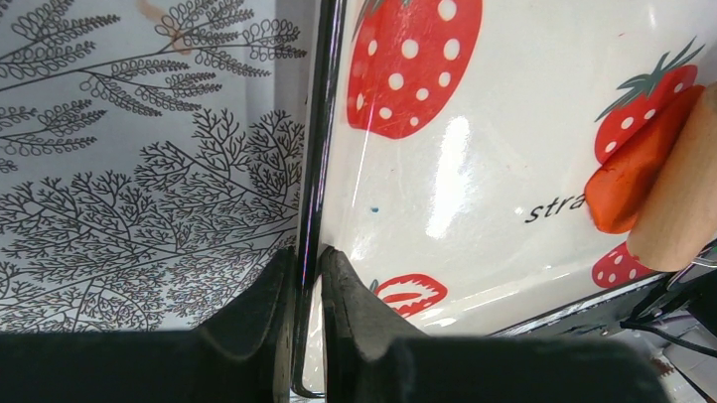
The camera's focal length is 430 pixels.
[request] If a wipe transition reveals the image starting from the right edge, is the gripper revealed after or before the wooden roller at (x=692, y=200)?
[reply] after
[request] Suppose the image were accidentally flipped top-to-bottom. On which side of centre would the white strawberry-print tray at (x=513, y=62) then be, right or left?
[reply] right
